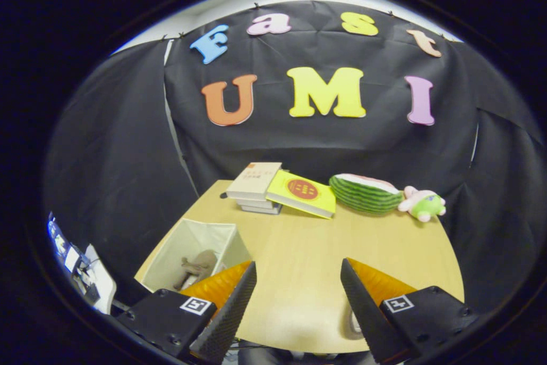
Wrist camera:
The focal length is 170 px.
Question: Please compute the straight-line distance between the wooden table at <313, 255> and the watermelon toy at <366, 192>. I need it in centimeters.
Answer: Roughly 31.7 cm.

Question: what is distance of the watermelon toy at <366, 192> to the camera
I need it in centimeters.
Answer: Roughly 60.3 cm.

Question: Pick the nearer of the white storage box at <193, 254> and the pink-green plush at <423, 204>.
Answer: The white storage box.

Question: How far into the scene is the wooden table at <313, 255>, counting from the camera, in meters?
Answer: Roughly 0.514 m.

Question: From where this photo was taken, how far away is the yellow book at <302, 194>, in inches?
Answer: Roughly 26.4 in.

